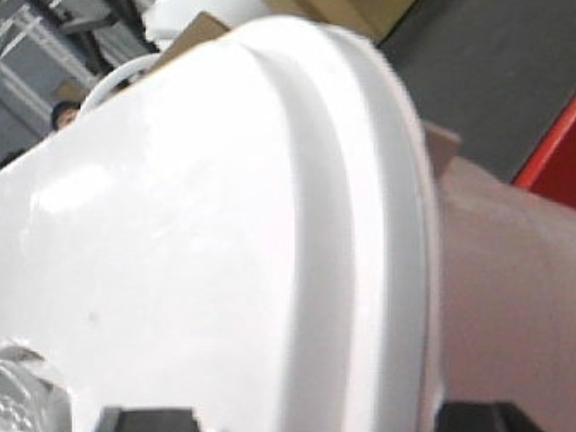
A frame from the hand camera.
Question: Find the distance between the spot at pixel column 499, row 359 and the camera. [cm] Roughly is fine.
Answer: 15 cm.

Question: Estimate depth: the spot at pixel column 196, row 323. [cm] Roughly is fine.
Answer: 14 cm.

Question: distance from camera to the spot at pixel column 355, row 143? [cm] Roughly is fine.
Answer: 13 cm.

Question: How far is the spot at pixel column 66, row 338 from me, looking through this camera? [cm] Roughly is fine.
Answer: 18 cm.

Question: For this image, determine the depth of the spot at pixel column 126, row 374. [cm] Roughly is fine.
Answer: 16 cm.

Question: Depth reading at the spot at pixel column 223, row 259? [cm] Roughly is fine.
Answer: 14 cm.

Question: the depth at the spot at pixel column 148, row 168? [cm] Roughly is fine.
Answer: 17 cm.

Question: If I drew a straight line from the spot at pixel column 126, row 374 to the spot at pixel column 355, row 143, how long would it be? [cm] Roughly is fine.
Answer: 6 cm.

